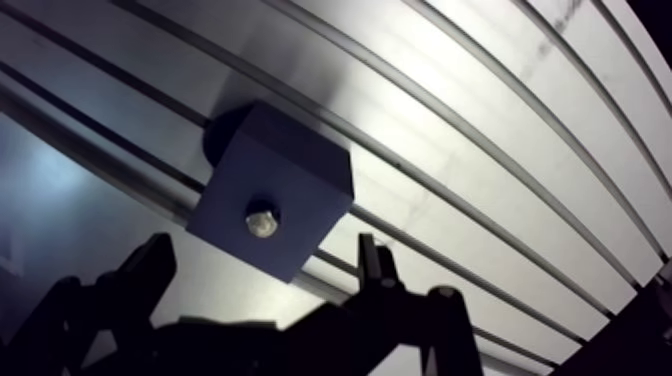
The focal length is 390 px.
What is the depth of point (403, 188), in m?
0.28
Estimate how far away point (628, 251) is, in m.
0.32
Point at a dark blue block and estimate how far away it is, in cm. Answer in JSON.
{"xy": [283, 167], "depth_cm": 20.1}
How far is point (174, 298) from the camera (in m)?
0.33
